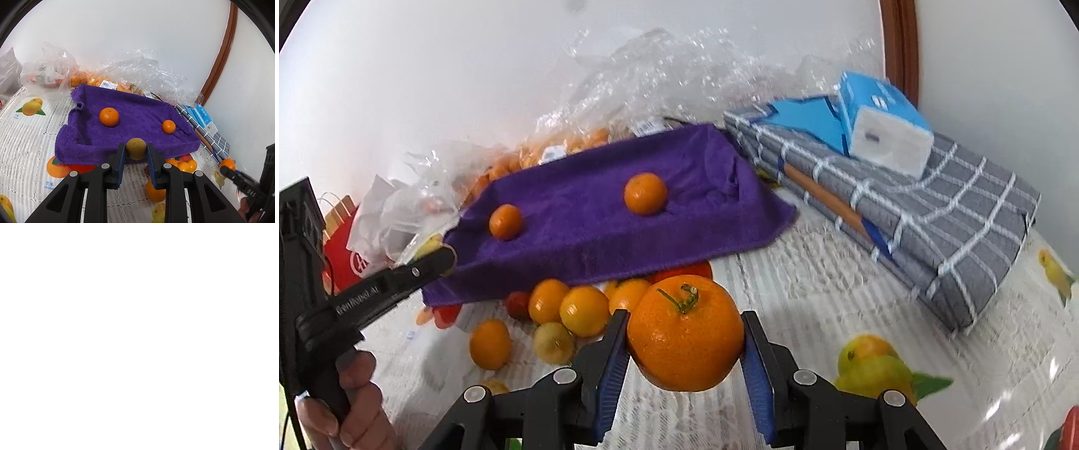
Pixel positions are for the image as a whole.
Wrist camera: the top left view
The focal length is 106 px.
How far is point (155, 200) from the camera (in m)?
0.118
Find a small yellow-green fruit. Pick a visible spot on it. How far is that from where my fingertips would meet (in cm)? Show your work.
Where the fingertips would meet: at (135, 146), depth: about 13.1 cm
Small yellow-green fruit: at (136, 148), depth: about 11.2 cm
Ahead = object depth - fingertip depth = 11.2 - 13.1 = -1.9 cm
Right of the fingertips: about 0.1 cm
Down from the fingertips: about -0.3 cm
Distance = sqrt(ahead^2 + right^2 + down^2) = sqrt((-1.9)^2 + 0.1^2 + (-0.3)^2) = 1.9 cm
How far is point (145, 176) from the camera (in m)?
0.165
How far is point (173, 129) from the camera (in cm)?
28.0
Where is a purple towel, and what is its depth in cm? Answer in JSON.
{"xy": [137, 110], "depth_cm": 33.2}
